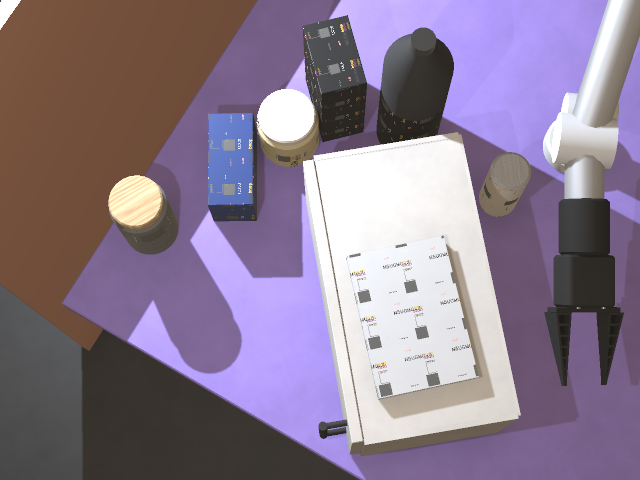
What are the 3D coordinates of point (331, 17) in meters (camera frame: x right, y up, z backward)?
(0.017, 0.329, -1.695)

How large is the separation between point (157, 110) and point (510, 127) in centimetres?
70.8

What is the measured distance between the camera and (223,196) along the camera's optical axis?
1543 mm

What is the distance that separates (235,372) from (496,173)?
1.451 feet

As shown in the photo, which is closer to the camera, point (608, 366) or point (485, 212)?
point (608, 366)

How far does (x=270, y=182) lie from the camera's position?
1.632 meters

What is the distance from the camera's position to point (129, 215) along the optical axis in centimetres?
147.5

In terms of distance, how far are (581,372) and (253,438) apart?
1014 millimetres

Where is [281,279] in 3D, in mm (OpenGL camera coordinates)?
(-54, -55, -1597)

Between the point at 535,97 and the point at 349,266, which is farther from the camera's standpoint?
the point at 535,97

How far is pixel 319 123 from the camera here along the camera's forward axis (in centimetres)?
161.5

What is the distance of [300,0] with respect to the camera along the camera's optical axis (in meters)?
1.703

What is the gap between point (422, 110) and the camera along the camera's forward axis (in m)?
1.454

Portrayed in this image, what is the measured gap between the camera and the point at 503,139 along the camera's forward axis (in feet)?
5.396

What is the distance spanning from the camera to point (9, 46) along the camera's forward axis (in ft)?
4.697

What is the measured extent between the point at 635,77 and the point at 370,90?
0.385m

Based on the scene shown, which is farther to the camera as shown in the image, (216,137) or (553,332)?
(216,137)

